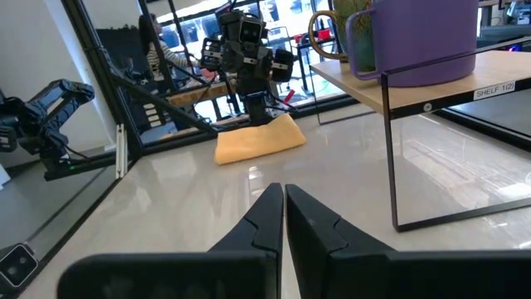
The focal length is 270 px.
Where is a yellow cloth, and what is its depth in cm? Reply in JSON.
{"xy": [246, 144], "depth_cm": 60.5}
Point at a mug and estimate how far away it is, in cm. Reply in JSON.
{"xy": [425, 29], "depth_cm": 27.0}
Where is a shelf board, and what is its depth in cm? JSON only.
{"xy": [502, 66], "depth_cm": 27.7}
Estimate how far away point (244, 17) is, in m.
0.53
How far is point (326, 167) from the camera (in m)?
0.48
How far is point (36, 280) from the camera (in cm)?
37.5
